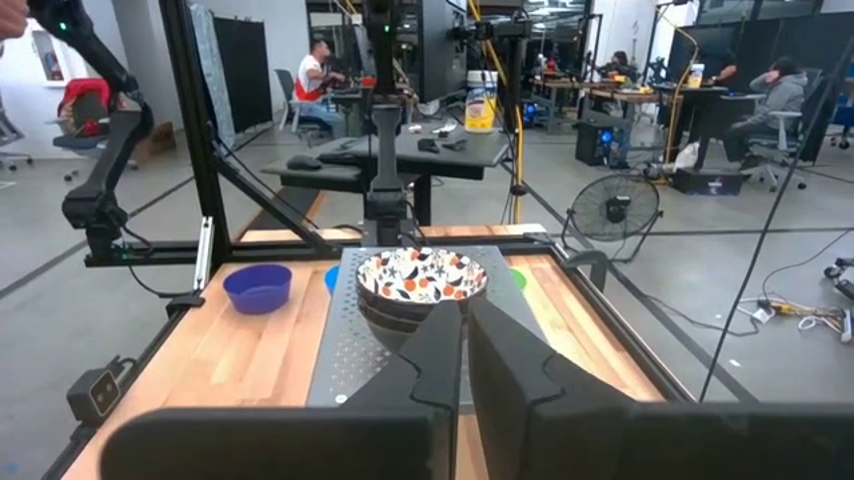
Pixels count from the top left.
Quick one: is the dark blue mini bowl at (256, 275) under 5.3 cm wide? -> No
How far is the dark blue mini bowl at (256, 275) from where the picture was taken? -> 82.0 cm
